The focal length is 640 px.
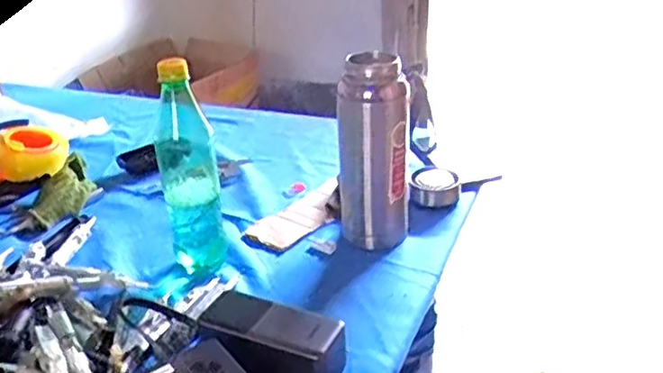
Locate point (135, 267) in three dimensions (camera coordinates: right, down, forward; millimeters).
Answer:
(-228, 94, 748)

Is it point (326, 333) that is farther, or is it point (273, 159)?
point (273, 159)

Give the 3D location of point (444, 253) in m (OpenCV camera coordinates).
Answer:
(0.131, 0.078, 0.746)

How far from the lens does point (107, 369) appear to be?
1.850ft

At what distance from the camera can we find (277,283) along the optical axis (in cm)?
70.5

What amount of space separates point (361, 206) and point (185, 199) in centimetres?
20.0

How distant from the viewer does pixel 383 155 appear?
27.98 inches

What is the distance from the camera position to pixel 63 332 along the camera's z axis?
59.4 centimetres

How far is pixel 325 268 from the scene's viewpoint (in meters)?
0.722

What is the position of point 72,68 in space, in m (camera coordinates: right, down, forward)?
(-0.667, -0.305, 1.654)

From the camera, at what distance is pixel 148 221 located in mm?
837

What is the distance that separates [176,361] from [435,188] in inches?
16.30

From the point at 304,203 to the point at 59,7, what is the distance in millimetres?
1127

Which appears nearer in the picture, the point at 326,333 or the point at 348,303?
the point at 326,333

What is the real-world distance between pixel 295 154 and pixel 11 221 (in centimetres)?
40.5

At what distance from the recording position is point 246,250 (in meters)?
0.758

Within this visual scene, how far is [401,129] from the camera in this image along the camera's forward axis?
2.293ft

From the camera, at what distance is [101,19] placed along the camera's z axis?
173.4cm

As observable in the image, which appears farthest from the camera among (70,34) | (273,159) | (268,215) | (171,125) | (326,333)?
(70,34)

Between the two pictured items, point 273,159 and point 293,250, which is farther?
point 273,159

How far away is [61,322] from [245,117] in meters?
0.587

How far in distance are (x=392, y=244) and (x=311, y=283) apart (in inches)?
4.46

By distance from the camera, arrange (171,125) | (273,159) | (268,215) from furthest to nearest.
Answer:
(273,159) > (268,215) > (171,125)
